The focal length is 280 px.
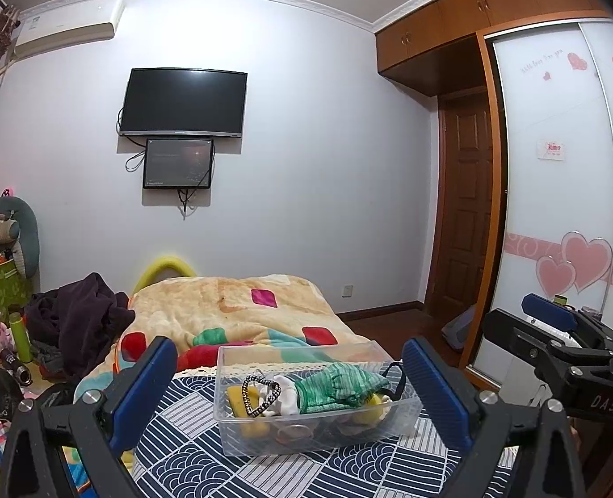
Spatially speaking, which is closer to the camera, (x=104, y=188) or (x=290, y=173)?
(x=104, y=188)

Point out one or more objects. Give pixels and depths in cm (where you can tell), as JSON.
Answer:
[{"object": "clear plastic bin", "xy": [241, 437]}, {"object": "green knitted cloth", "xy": [337, 387], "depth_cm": 27.9}, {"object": "wardrobe", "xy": [559, 195]}, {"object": "patchwork blanket", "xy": [237, 311], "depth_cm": 78.0}]

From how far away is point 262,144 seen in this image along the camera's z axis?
1.604m

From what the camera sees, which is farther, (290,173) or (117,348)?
(290,173)

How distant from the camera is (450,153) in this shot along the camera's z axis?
2054mm

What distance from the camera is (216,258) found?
1606 millimetres

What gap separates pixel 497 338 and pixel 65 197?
1.839 metres

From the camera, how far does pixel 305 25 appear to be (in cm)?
154.9

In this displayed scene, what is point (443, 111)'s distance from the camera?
2.053 m

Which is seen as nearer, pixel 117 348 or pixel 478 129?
pixel 117 348

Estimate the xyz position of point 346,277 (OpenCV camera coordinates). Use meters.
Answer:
(0.298, 0.213, 2.047)

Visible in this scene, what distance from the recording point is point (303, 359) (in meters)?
0.489

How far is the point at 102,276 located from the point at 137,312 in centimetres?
92.3

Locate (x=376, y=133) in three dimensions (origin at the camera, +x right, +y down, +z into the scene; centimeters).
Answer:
(54.9, -89.0, 194.6)

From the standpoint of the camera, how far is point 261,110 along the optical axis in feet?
5.103

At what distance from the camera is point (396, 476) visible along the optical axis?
0.730 ft

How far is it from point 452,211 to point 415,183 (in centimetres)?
39.9

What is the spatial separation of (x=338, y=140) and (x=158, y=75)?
1.267 metres
